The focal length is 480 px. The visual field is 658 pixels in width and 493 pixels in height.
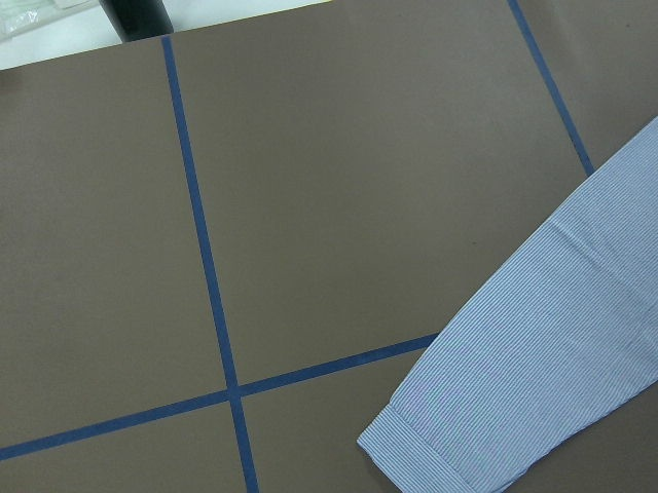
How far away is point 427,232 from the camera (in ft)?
1.562

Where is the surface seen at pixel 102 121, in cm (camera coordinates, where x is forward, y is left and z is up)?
(50.8, 24.1, 13.6)

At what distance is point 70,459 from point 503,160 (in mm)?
498

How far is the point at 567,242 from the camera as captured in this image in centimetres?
47.2

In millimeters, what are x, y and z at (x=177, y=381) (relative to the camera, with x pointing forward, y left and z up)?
(433, 138, -120)

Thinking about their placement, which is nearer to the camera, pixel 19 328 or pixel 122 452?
pixel 122 452

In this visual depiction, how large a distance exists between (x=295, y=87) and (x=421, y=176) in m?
0.168

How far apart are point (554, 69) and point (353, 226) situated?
29.4 centimetres

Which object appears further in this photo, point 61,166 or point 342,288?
point 61,166

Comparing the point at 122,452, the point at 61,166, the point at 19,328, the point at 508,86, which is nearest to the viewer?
the point at 122,452

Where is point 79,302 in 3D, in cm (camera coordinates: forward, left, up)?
(45.3, 23.7, -5.0)

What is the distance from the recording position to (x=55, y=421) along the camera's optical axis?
1.385 ft

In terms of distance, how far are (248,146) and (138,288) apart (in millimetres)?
180

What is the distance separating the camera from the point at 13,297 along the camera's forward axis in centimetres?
45.4

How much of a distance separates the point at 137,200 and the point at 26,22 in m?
0.377

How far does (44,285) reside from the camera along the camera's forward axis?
0.457 meters

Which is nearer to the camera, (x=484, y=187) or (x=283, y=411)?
(x=283, y=411)

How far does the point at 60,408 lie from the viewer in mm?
425

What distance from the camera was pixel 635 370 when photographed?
437mm

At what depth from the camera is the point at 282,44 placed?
537 millimetres

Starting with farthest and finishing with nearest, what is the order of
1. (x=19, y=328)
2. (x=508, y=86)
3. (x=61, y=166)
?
(x=508, y=86)
(x=61, y=166)
(x=19, y=328)

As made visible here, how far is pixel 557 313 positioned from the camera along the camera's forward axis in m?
0.451

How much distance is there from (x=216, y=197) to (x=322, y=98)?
0.519 feet
